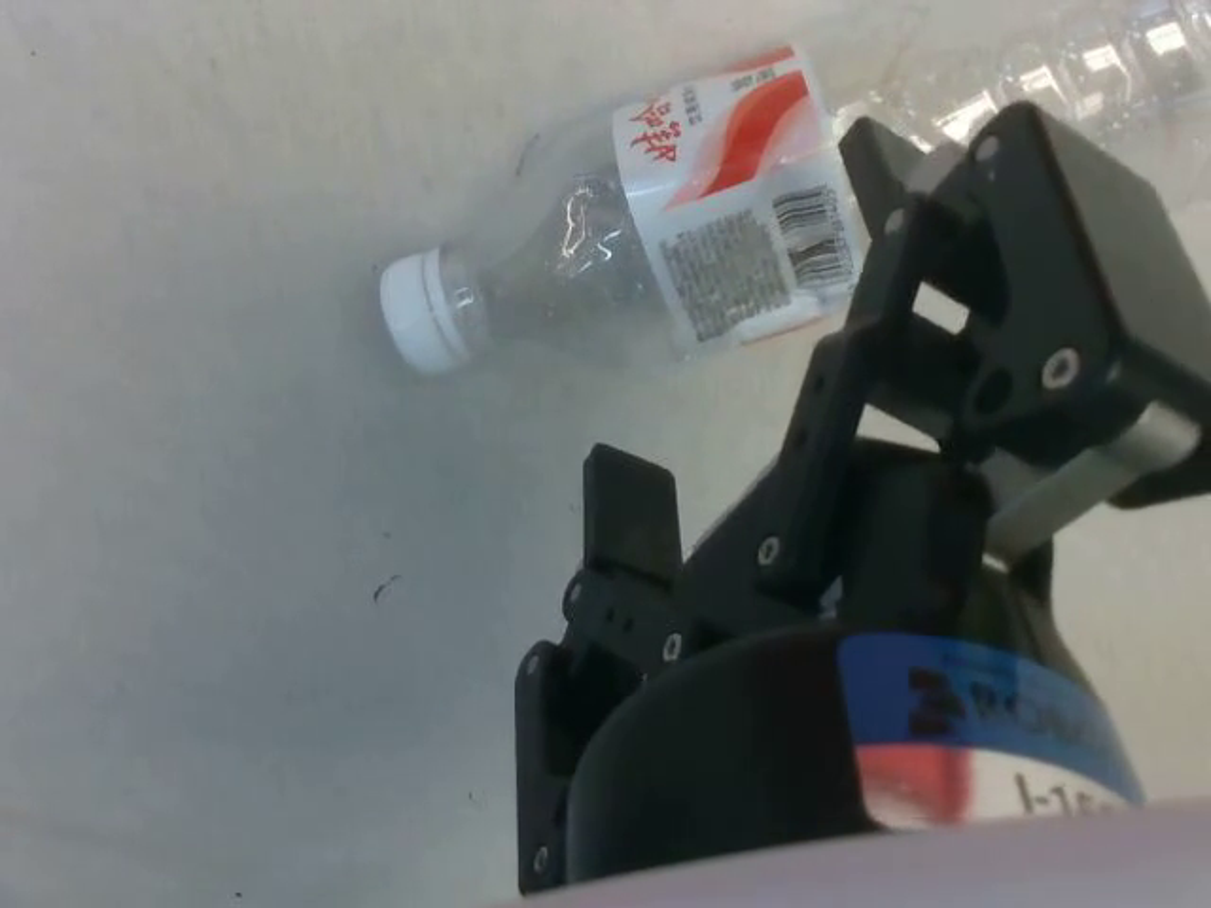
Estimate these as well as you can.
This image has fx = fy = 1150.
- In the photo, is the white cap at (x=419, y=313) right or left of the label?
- Left.
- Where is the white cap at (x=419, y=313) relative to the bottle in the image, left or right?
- Left.
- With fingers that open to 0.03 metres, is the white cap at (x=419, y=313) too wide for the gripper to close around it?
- No.
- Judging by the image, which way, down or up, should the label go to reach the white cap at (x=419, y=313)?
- Down.
